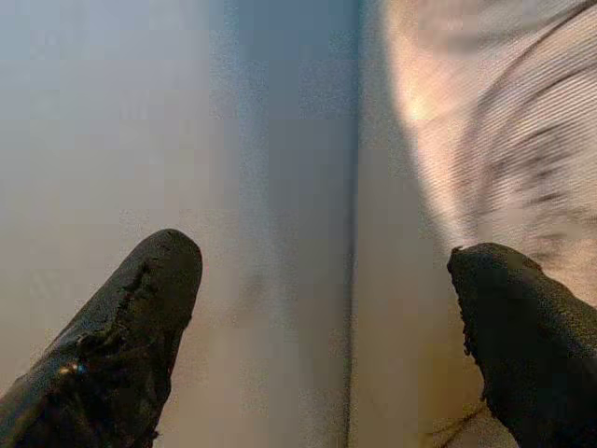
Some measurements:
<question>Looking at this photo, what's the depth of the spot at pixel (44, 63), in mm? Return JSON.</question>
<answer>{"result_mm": 224}</answer>
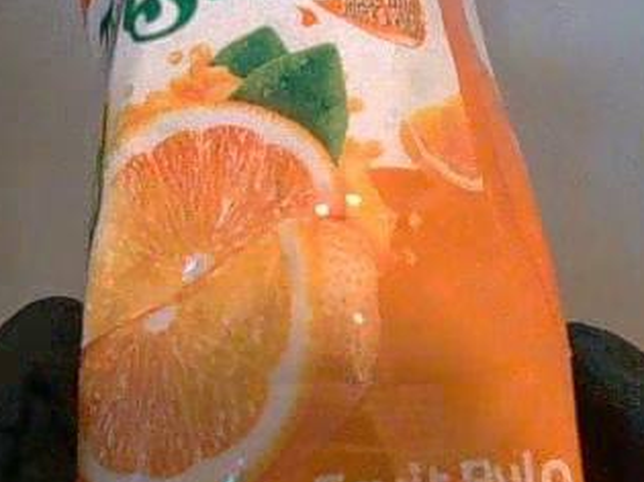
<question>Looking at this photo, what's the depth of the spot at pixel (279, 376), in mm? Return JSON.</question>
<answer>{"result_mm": 67}</answer>
